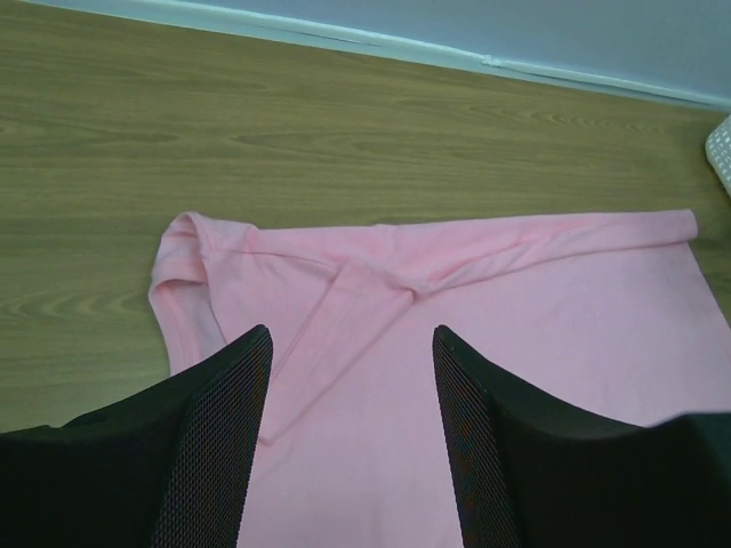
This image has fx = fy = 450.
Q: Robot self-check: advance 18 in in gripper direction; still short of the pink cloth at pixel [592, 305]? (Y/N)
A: N
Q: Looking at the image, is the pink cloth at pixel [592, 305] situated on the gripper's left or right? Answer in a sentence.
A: To line up with the pink cloth at pixel [592, 305], the gripper must shift right.
